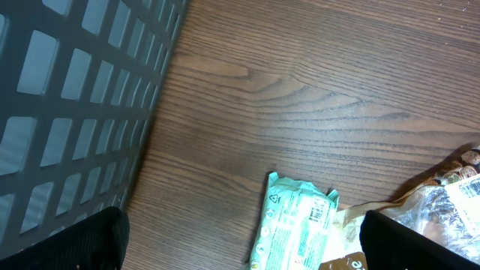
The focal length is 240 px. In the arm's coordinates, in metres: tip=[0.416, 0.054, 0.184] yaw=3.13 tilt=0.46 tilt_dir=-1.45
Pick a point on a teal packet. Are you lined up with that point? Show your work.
Teal packet: pixel (298, 210)
Where the gripper would land: (250, 165)
Error right in the picture ≈ 0.053 m
Error up in the picture ≈ -0.044 m
Picture right, in the arm's axes = (cos(yaw), sin(yaw)) = (cos(3.13), sin(3.13)) = (-1.000, 0.012)
Picture up, in the arm's axes = (-sin(yaw), cos(yaw)) = (-0.012, -1.000)
Move = error right * picture right + error up * picture up = 0.053 * (-1.000, 0.012) + (-0.044) * (-0.012, -1.000) = (-0.052, 0.045) m
Target = tip + move = (0.416, 0.054) + (-0.052, 0.045) = (0.364, 0.099) m
Distance to move = sqrt((-0.052)^2 + 0.045^2) = 0.069 m
Lined up (within 0.02 m)? 0.069 >= 0.02, so no
